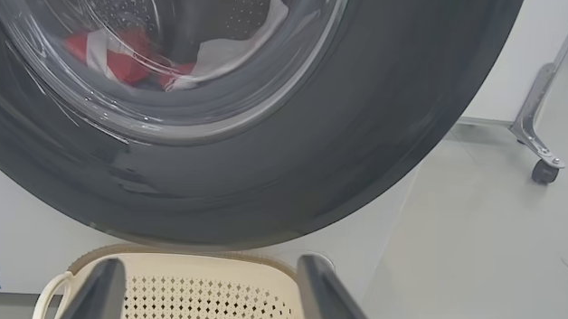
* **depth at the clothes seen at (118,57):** 0.447 meters.
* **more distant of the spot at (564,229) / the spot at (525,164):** The spot at (525,164).
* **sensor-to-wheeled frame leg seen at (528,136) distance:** 1.215 meters.
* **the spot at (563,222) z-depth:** 1.010 meters.
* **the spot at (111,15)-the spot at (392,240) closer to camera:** The spot at (111,15).
